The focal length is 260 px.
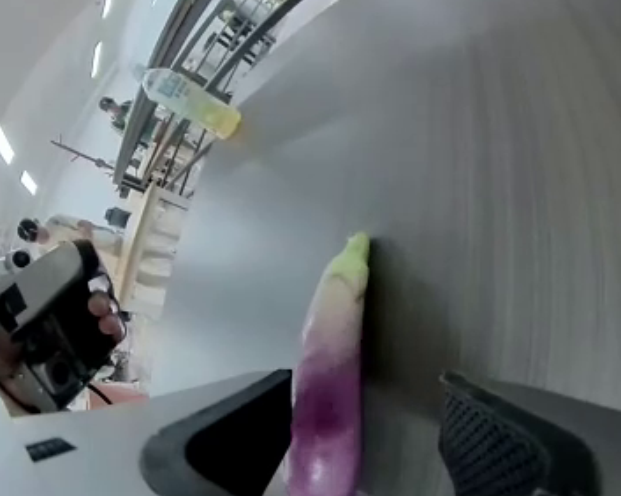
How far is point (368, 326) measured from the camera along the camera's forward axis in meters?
0.166

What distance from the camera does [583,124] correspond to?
0.090m

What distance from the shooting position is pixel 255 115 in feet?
1.461

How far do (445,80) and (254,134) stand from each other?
321mm

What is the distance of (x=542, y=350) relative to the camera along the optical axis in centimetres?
8.8

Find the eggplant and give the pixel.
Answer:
(328, 394)

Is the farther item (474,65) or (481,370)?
(474,65)

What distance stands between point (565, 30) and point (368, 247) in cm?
21.9

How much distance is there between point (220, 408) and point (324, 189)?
7.98 inches

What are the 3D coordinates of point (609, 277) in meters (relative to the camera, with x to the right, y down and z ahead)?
(0.130, 0.014, 0.072)

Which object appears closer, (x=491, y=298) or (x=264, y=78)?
(x=491, y=298)

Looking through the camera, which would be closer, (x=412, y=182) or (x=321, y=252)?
(x=412, y=182)

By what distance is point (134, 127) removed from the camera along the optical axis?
1218 millimetres

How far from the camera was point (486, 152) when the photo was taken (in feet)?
0.437

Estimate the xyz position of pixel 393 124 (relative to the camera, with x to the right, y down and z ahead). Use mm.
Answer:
(65, -103, 198)

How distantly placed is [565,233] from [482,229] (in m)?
0.044

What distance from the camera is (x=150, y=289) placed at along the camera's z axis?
164.8 cm

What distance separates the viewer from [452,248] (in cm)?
13.7
